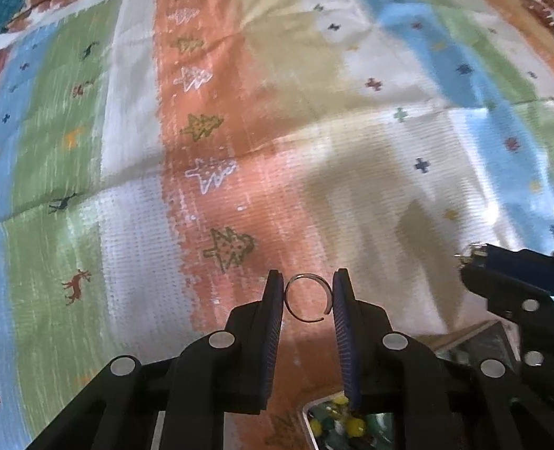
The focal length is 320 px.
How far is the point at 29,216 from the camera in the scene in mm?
248

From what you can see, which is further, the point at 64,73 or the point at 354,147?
the point at 64,73

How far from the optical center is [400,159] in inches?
11.26

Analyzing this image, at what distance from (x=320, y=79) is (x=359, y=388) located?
319mm

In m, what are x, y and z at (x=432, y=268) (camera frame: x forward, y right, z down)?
(0.245, 0.128, 0.038)

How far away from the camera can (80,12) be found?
1.261 ft

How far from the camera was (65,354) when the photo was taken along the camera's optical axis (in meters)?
0.207

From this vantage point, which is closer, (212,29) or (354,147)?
(354,147)

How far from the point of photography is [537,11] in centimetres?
47.5

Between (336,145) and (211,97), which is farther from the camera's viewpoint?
(211,97)

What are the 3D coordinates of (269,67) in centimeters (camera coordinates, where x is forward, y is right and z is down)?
(32.7, -1.1, -17.3)

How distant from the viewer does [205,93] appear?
0.312 m

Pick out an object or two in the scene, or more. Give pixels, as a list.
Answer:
- thin open ring (308, 297)

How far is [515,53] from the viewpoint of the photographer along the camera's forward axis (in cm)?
38.1

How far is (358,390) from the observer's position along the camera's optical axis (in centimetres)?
6.8

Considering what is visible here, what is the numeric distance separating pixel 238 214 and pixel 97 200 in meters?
0.126

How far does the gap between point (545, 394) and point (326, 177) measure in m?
0.236

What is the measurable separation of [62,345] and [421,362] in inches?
10.34
